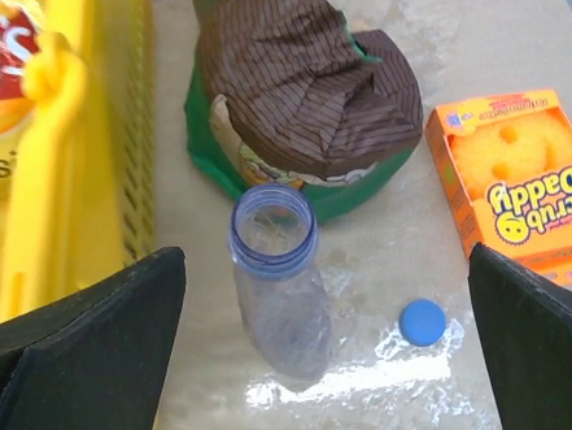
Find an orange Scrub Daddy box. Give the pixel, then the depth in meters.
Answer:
[527, 182], 0.368 meters

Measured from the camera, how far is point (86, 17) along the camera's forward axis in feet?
0.656

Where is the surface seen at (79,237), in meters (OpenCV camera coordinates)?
(-0.069, 0.007, 0.179)

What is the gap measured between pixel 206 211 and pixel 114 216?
14.5cm

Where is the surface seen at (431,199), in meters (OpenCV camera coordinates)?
(0.120, -0.013, 0.412)

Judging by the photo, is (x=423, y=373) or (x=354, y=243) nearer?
(x=423, y=373)

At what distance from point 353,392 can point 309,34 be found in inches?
9.51

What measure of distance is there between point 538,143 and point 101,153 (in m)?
0.316

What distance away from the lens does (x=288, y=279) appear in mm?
192

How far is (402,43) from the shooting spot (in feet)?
1.561

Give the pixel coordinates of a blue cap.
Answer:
[423,322]

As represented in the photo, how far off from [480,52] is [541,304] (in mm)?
433

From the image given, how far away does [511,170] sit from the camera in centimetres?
37.6

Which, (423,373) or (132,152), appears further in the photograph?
(423,373)

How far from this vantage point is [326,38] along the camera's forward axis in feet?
1.018

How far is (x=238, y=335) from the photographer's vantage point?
377 mm

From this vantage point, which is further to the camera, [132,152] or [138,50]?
[138,50]

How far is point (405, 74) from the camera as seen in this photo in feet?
1.076

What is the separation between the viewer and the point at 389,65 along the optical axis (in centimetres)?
32.7
